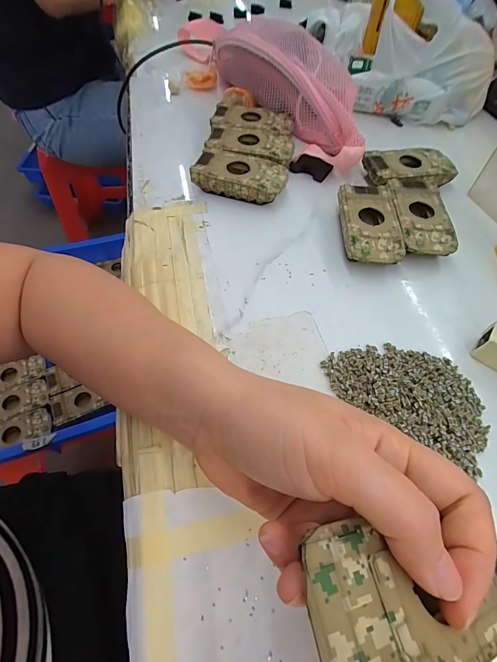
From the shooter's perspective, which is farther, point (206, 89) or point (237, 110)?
point (206, 89)

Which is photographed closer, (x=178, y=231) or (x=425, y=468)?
(x=425, y=468)

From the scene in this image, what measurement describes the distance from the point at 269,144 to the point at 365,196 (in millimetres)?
129

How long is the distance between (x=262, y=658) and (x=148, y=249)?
301 millimetres

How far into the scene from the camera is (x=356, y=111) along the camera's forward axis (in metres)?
0.452

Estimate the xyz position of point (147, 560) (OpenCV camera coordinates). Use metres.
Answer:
(-0.057, 0.129, 0.184)

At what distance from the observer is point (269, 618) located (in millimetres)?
174

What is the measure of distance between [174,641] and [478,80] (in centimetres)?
64.2

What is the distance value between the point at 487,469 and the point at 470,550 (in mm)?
130

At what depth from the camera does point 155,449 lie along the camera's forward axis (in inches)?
8.24

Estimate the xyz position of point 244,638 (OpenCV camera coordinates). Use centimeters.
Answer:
(-0.2, 15.9, 16.9)

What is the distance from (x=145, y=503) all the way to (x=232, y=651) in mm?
86

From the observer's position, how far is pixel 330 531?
11.2cm

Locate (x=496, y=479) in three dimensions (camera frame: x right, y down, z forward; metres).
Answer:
(0.163, 0.097, 0.214)

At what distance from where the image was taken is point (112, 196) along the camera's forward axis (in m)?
1.336

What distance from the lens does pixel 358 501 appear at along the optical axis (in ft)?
0.355

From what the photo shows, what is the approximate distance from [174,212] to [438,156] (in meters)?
0.299

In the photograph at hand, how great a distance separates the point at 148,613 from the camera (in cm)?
17.4

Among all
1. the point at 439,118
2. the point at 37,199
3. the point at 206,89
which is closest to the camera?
the point at 439,118

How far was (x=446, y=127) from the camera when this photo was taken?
0.445m

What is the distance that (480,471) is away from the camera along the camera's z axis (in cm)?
21.4

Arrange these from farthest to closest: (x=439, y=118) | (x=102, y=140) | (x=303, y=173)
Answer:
(x=102, y=140)
(x=439, y=118)
(x=303, y=173)

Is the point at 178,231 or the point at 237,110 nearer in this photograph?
the point at 178,231
